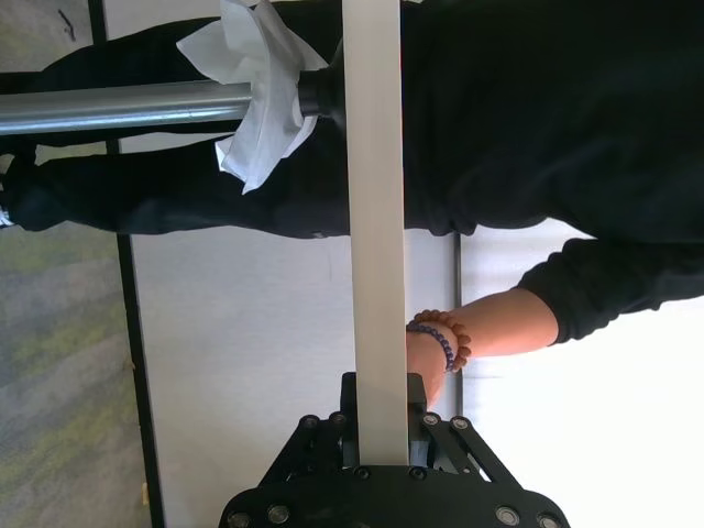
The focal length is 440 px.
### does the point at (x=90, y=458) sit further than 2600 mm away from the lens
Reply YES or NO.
NO.

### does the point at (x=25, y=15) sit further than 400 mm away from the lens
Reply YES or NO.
YES.

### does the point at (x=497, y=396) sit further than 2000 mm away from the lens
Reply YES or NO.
NO.

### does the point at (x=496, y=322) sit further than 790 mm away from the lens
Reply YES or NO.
NO.

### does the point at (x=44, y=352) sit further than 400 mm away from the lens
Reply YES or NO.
YES.

